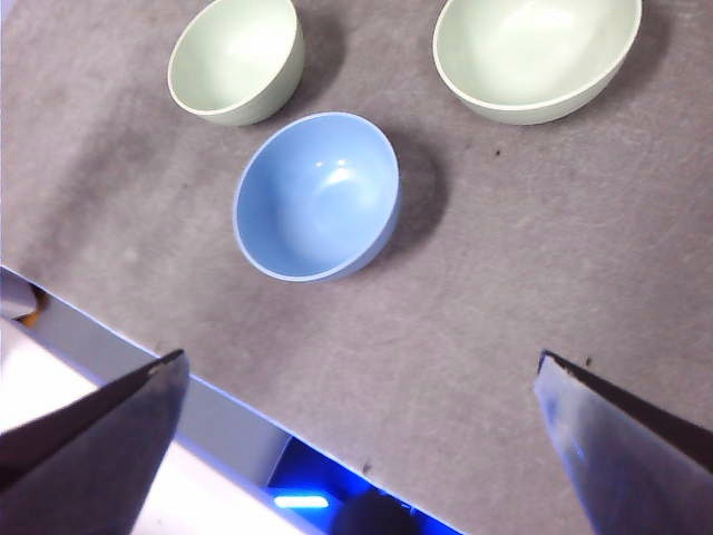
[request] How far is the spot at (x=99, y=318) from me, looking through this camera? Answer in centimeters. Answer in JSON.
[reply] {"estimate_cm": 48.6}
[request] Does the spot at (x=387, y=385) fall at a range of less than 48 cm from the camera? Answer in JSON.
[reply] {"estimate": true}
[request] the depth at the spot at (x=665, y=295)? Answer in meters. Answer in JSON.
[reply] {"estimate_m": 0.315}
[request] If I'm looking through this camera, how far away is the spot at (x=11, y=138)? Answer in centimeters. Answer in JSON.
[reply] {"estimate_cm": 64.3}
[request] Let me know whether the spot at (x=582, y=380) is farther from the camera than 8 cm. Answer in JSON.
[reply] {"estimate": true}
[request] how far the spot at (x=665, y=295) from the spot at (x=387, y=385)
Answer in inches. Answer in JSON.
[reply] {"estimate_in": 7.5}
